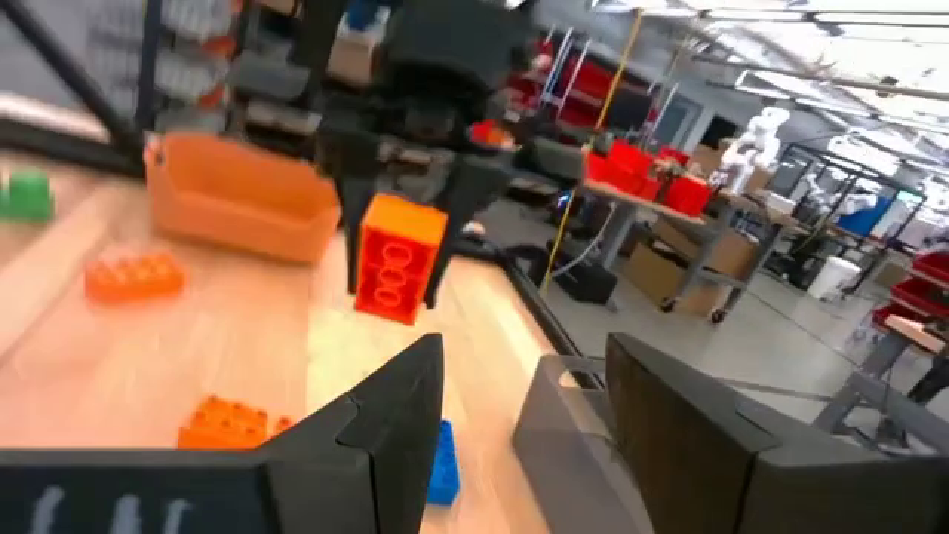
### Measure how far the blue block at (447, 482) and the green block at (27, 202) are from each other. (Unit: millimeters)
453 millimeters

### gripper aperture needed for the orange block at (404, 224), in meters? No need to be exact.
0.03 meters

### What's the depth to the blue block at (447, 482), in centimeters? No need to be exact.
33 centimeters

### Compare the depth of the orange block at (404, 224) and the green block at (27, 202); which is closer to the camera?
the orange block

